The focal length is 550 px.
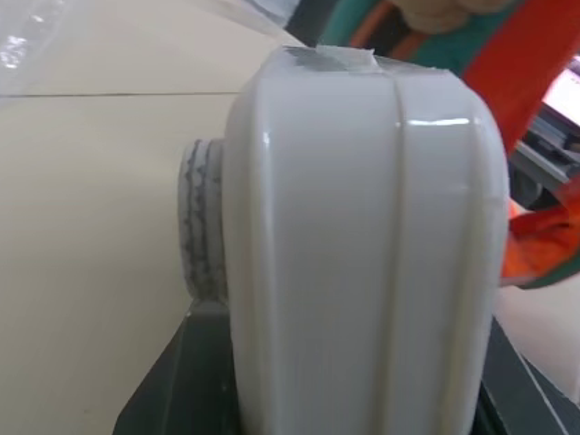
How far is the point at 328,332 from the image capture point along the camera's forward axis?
0.187 feet

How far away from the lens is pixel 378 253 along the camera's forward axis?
0.057 meters

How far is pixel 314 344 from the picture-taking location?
57 millimetres

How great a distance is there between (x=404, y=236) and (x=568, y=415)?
0.028 meters

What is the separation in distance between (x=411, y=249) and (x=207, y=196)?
0.088ft

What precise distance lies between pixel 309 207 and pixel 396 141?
0.038 ft

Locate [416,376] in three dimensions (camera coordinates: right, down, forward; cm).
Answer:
(1.3, 1.7, 5.7)

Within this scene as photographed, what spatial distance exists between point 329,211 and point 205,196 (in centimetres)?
2.0

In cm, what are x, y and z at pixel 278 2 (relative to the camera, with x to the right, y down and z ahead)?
(-1.8, -32.7, 84.8)

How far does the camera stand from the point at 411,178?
5.7 centimetres

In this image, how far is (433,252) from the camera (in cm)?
5.8

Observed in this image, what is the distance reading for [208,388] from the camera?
62 millimetres

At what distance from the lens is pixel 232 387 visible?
2.44 inches

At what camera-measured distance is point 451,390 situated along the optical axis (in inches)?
2.26

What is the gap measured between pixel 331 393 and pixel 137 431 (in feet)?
0.071

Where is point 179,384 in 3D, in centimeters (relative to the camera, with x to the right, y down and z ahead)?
(-1.3, 2.0, 6.2)

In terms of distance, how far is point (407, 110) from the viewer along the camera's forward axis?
2.36 inches
